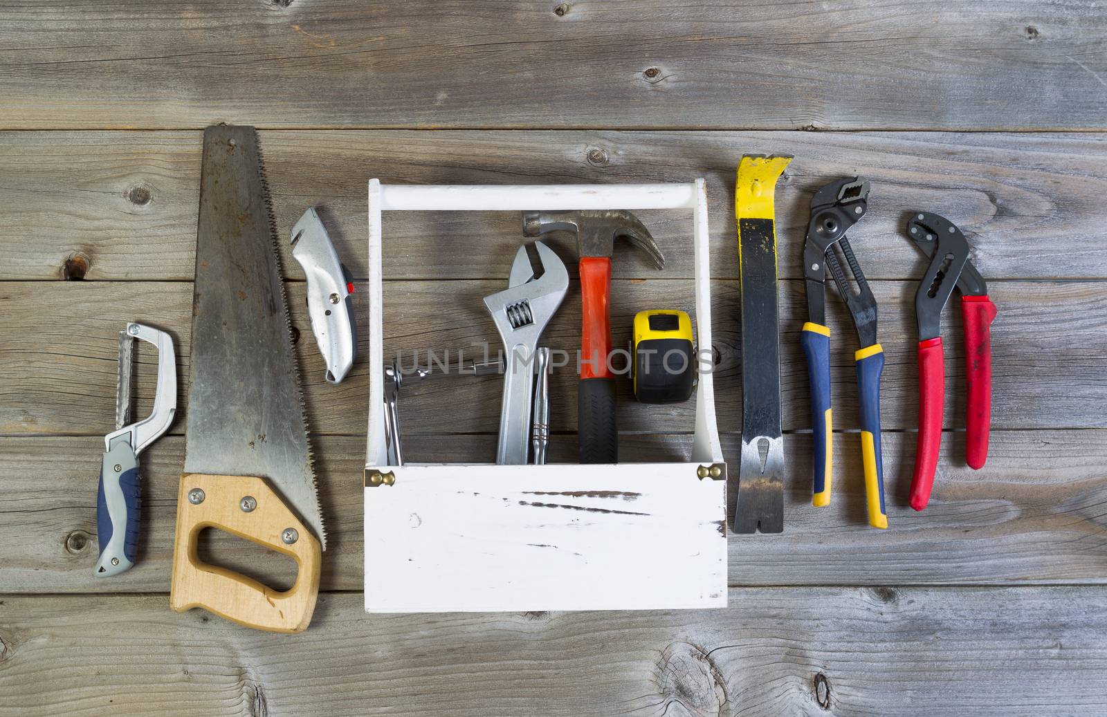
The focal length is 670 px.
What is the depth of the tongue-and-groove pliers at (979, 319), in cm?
85.5
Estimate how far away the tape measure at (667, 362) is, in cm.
76.9
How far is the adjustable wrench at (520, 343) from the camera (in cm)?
81.7
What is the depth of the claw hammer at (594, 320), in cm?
80.1
